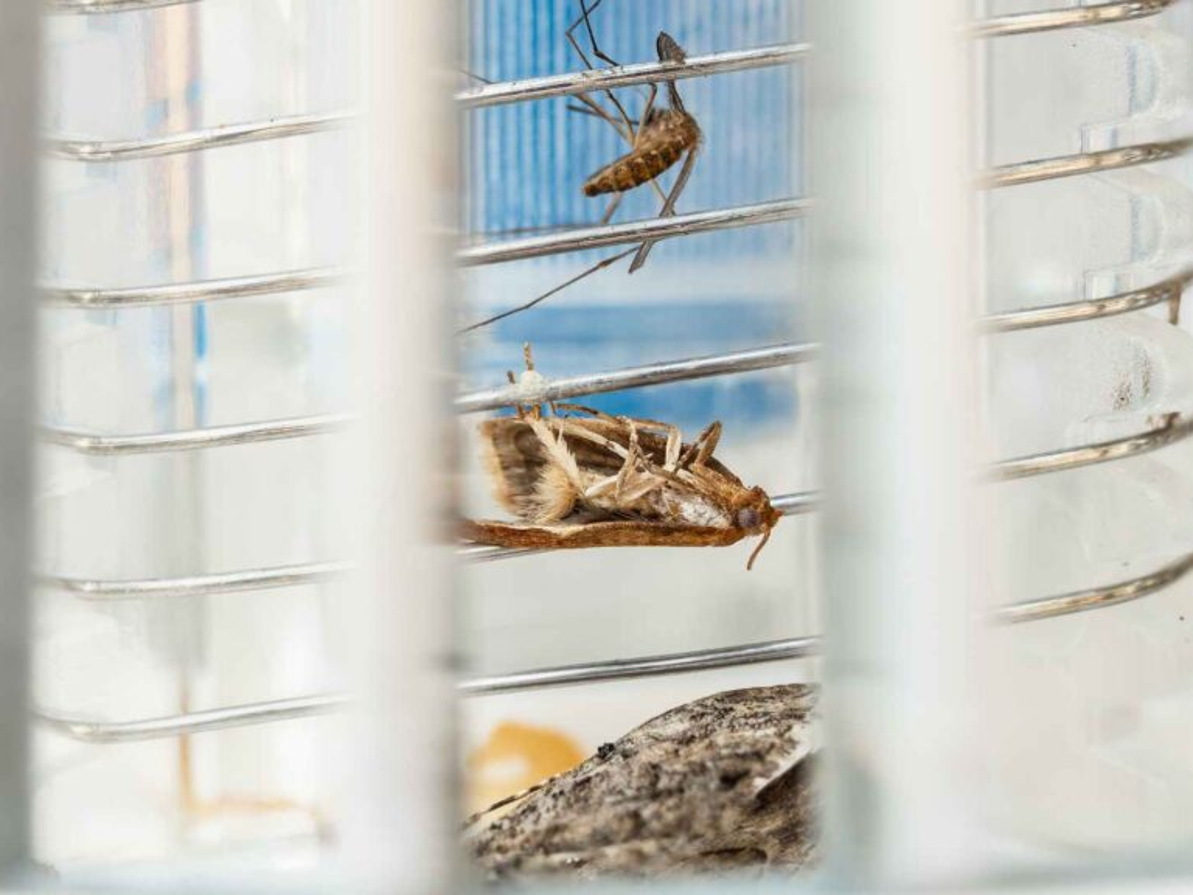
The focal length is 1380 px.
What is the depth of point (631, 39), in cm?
6.4
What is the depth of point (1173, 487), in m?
0.05
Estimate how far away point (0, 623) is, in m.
0.04
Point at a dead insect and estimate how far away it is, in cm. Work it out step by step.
Location: (671, 796)
Opposite edges: (476, 856), (813, 755)
Apparent span = sqrt((813 - 476)^2 + (856 - 755)^2) = 352 px
Actual span: about 1.3 cm
Depth = focal length * actual span / apparent span = 1380 * 1.3 / 352 = 5.1 cm
